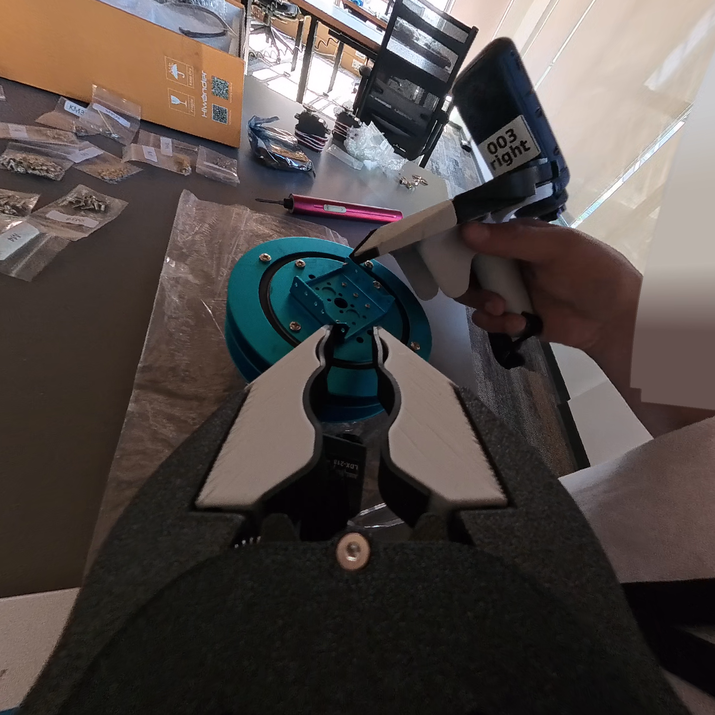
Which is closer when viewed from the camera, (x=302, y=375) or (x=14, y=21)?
(x=302, y=375)

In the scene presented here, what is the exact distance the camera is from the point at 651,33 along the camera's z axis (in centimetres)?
202.6

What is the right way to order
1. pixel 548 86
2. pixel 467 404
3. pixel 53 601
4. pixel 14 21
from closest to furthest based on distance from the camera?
pixel 467 404, pixel 53 601, pixel 14 21, pixel 548 86

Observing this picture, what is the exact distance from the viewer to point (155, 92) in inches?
12.65

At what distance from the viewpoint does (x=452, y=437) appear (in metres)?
0.078

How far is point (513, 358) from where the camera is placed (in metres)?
0.252

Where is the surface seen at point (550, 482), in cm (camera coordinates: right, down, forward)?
(4.3, 2.8, 6.7)

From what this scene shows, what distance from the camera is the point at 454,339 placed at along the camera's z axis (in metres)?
0.326

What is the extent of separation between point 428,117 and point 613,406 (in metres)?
1.945

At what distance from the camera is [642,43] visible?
206.5 cm

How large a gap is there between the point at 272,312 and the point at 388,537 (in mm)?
148

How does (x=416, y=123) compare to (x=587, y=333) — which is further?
(x=416, y=123)

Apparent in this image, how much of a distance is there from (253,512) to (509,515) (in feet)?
0.172

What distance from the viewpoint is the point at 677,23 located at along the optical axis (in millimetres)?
1852

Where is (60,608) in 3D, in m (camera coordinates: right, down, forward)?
(-0.118, 0.100, 0.119)

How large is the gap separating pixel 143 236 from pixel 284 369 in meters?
0.230

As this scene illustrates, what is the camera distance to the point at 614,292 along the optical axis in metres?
0.196

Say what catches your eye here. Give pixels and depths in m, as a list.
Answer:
- counter (58, 348): 0.173 m
